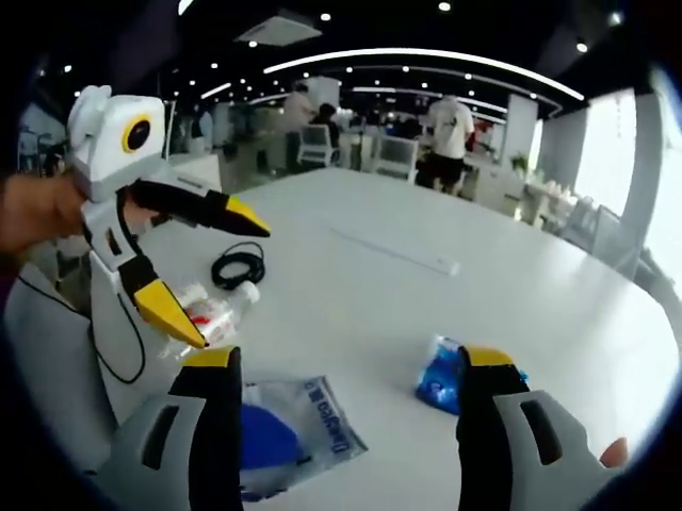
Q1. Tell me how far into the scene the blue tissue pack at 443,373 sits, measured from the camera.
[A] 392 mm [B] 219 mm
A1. [B] 219 mm

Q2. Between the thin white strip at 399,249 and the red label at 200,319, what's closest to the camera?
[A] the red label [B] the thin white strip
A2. [A] the red label

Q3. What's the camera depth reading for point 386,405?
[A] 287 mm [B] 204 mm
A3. [B] 204 mm

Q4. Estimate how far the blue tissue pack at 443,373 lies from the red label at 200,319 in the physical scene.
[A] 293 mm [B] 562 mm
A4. [A] 293 mm

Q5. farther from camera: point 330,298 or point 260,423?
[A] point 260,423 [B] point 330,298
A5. [B] point 330,298

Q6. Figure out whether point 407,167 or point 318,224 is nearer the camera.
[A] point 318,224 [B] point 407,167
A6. [A] point 318,224

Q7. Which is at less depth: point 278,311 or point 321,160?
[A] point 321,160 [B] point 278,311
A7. [B] point 278,311

